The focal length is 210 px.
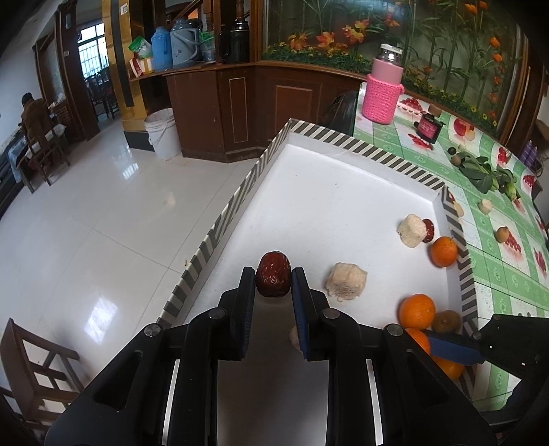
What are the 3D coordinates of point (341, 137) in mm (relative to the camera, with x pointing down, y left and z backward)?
(-103, -82, -226)

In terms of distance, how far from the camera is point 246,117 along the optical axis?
4.321ft

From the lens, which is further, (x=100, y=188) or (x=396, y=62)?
(x=100, y=188)

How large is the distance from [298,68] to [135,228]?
1379mm

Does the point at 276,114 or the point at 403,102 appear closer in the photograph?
the point at 403,102

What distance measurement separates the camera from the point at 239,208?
0.528ft

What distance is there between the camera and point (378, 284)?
0.154 m

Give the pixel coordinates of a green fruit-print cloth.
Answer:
[508, 274]

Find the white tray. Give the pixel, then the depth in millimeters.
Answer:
[309,192], 208 millimeters

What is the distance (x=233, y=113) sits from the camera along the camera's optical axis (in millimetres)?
1260

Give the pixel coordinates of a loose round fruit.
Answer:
(503, 234)

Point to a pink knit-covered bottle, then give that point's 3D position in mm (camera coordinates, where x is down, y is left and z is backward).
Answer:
(383, 91), at (-276, -230, -331)

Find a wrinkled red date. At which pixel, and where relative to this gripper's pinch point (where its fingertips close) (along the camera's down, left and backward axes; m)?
(273, 283), offset (-0.003, -0.001, 0.018)

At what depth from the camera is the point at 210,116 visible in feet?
4.046

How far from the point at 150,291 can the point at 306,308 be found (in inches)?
41.85

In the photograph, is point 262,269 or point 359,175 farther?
point 359,175

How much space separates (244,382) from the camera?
4.10 inches

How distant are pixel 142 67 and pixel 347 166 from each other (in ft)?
5.709

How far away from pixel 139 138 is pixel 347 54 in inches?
73.18

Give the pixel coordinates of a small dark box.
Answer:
(429, 128)

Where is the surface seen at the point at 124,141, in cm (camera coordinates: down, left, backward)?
(-96.4, 170.5, -187.2)

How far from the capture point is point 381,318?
13.6 cm

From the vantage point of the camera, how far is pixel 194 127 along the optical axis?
133.6 cm
